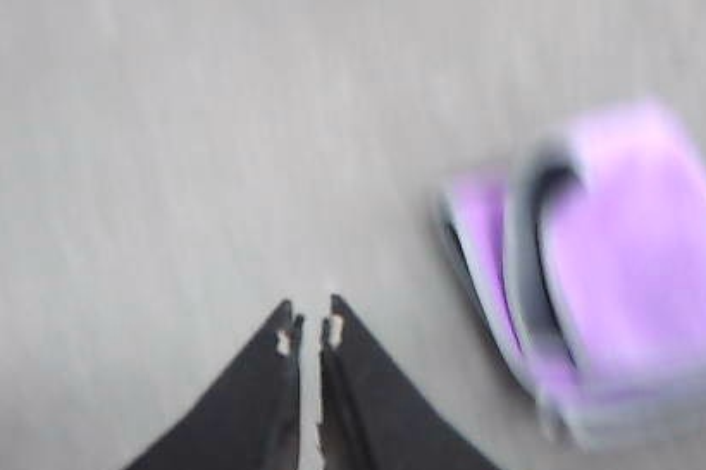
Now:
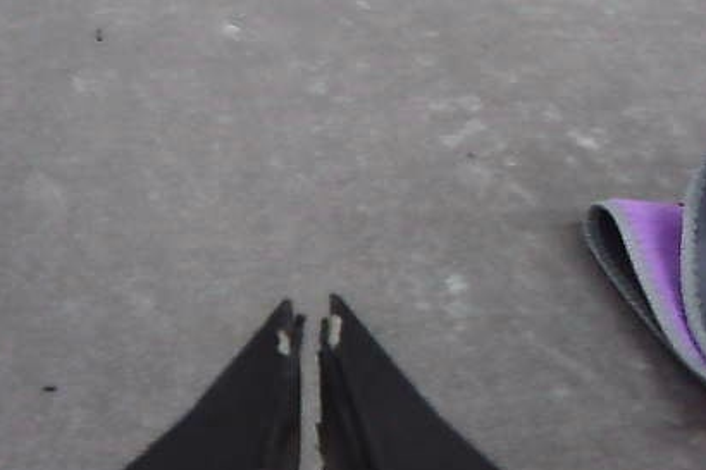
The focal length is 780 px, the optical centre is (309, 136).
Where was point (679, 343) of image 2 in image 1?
[500, 332]
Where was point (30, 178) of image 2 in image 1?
out of view
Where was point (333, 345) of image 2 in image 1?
on the gripper
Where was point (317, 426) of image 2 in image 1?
on the gripper
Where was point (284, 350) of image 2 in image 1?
on the gripper
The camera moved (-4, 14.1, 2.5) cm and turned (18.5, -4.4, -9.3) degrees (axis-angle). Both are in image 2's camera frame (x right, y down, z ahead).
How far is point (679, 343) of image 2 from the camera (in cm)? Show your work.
In image 1: (500, 332)
Lens distortion: small
With the camera's turn undone = (500, 332) rotated by (-18.5, 4.4, 9.3) degrees = (538, 684)
Shift in y = 684 - 343 = 341 px
Pixels from centre = 684 - 136 = 548 px
Depth = (focal length × move down - pixels from centre × move ahead) / shift = (780 × 14.1 - 548 × 2.5) / 341 = (10998 - 1370) / 341 = 9628 / 341 = 28.2 cm
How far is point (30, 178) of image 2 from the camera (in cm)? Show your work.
In image 1: out of view, so can't triangulate
Depth by eye ≈ 33.4 cm
